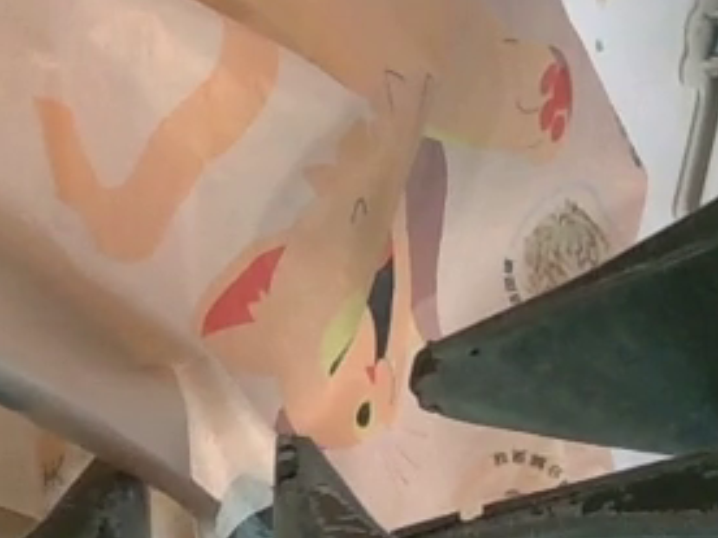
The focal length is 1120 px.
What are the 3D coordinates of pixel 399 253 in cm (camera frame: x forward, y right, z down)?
(25.0, 0.8, -0.3)

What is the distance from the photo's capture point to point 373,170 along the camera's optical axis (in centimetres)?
21.9

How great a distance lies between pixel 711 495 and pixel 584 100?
0.18m

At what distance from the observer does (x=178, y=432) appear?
156 millimetres

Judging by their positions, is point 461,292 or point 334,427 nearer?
point 334,427

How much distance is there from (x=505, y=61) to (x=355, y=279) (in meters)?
0.08

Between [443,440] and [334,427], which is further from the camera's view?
[443,440]

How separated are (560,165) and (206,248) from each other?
0.516 feet

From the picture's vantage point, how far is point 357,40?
0.21 meters

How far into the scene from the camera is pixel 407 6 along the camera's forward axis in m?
0.23

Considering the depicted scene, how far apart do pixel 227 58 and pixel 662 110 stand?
326mm

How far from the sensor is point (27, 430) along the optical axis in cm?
14.5

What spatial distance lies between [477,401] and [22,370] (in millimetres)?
109

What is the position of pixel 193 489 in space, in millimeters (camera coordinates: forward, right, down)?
(152, -23, 31)

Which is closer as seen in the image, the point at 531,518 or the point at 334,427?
the point at 531,518

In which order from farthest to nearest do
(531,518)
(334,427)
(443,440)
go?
(443,440), (334,427), (531,518)

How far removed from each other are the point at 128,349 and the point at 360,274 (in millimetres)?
74

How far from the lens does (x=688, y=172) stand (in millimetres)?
496

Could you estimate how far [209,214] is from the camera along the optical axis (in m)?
0.18

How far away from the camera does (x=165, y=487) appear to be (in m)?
0.15

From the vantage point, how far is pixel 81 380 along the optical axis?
15.1 cm

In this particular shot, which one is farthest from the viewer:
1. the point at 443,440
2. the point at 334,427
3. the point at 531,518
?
the point at 443,440

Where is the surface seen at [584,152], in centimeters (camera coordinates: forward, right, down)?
(32.0, 6.1, -3.2)
